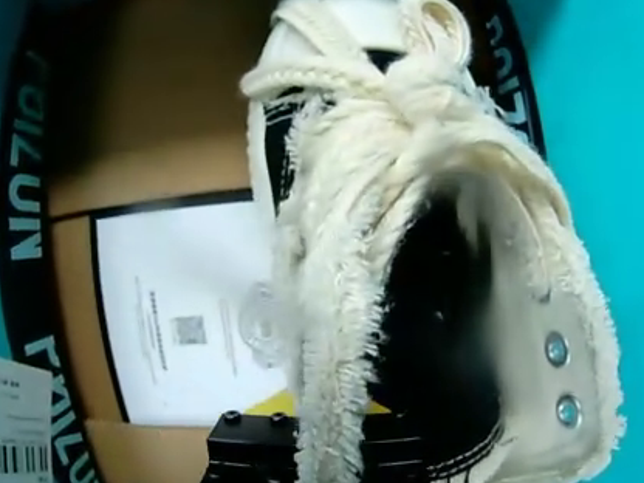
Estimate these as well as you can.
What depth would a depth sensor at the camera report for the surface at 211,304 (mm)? approx. 142 mm
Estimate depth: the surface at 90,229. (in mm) approx. 135 mm
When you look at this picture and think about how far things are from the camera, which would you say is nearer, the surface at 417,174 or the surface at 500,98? the surface at 417,174
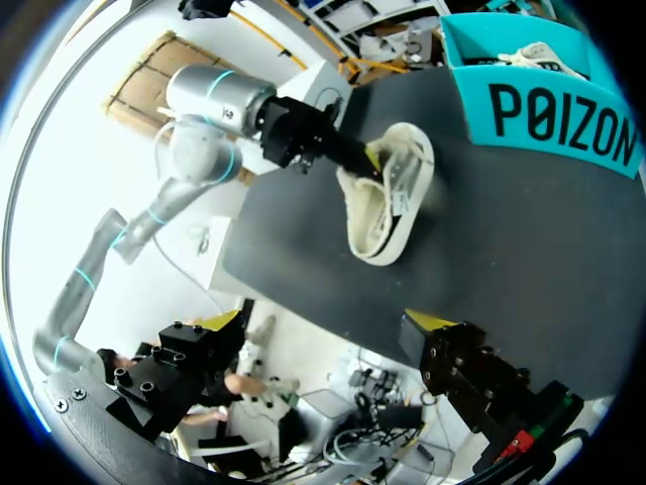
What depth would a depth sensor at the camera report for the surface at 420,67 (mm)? approx. 1148 mm
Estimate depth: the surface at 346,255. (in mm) approx. 382 mm
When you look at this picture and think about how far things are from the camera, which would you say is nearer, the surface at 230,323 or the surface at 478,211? the surface at 230,323
